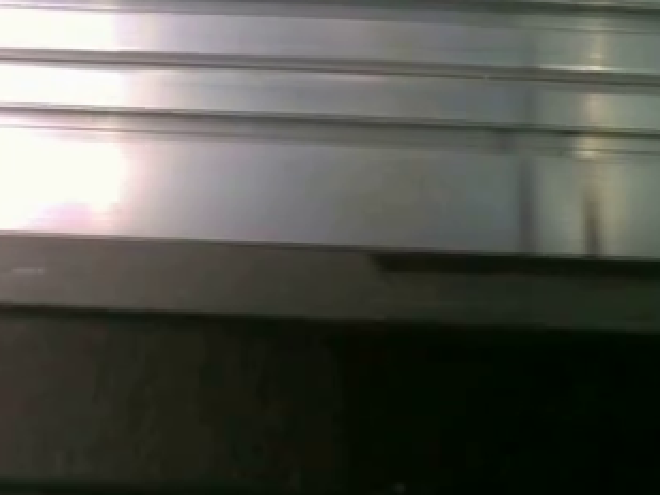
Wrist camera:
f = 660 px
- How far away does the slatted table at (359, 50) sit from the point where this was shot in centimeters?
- Roughly 21.0cm
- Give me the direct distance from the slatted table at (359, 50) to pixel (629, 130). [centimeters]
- Roughly 9.2cm
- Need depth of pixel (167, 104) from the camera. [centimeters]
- Roughly 21.4cm
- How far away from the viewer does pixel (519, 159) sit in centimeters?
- Roughly 21.2cm
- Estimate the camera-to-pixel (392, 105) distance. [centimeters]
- Roughly 21.2cm
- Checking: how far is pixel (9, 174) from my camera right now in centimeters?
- Roughly 21.7cm
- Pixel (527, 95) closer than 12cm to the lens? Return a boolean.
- False
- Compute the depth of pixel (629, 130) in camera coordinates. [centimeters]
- Roughly 21.0cm
